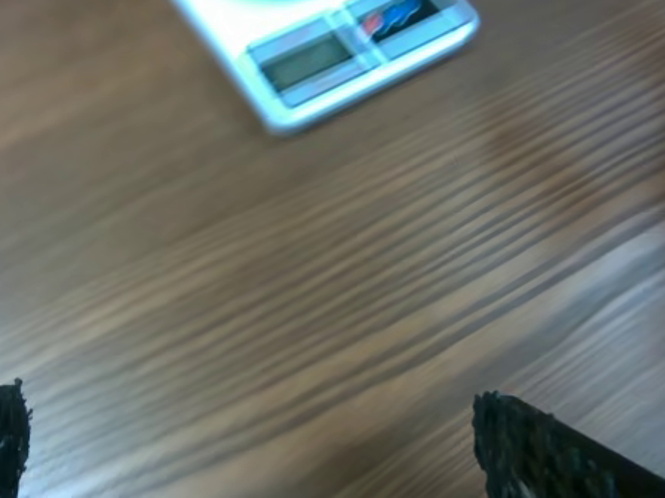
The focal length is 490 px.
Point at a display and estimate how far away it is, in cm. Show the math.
Location: (319, 55)
Opposite edges: (269, 79), (342, 44)
Size in pixels = sqrt((342 - 269)^2 + (79 - 44)^2) = 81 px
Real size: about 5.2 cm
Distance from the camera = focal length * real size / size in pixels = 490 * 5.2 / 81 = 31.5 cm
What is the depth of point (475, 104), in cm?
30.2
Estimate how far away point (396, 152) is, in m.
0.289
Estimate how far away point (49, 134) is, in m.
0.305
